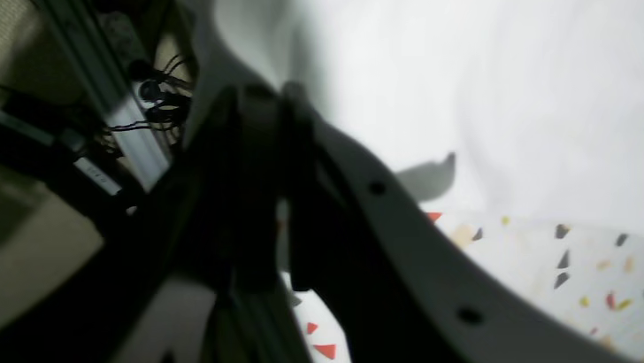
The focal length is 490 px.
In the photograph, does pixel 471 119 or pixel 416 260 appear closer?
pixel 416 260

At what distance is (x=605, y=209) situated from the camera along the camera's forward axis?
0.204 meters

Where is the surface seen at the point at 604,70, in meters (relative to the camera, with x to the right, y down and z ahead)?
(0.100, -0.040, 0.181)

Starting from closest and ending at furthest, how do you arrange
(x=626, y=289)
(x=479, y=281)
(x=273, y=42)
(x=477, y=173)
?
(x=479, y=281)
(x=273, y=42)
(x=477, y=173)
(x=626, y=289)

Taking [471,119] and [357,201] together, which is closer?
[357,201]

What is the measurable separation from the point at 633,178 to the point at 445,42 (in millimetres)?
111

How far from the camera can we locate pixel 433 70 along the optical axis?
0.486ft

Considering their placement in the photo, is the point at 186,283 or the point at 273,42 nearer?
the point at 186,283

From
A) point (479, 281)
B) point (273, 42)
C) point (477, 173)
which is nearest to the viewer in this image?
point (479, 281)

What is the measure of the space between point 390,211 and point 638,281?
23.3cm

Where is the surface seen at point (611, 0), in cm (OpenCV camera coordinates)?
(10.0, -6.3, 17.3)

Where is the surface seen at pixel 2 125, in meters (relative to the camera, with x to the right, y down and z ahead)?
(-0.551, -0.095, 0.777)

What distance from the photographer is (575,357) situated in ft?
0.187

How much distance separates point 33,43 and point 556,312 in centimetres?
85.7

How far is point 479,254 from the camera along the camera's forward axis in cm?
20.1

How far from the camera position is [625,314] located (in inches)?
10.41

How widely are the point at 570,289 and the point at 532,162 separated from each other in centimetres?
9.0

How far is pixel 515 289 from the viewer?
0.220 m

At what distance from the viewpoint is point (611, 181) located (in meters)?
0.200

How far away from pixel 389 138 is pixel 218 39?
6.2 centimetres

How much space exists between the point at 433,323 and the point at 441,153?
0.356ft

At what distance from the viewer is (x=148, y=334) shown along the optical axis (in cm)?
6.1

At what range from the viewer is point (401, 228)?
0.240 ft
